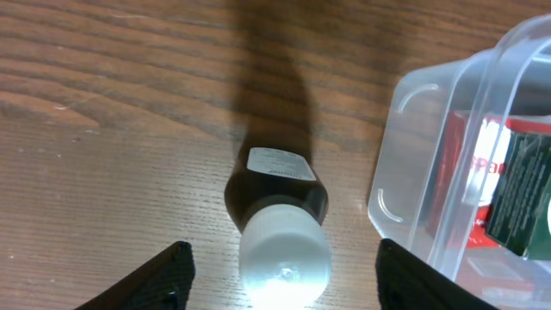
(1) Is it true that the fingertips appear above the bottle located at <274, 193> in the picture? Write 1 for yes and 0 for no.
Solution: 0
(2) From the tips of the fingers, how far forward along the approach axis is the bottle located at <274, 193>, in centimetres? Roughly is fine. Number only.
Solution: 3
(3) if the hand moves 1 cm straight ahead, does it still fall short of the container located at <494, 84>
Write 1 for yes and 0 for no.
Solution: 1
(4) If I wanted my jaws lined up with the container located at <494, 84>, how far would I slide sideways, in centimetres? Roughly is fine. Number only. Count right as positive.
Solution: 8
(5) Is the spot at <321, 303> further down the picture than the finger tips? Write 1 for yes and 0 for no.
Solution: 1
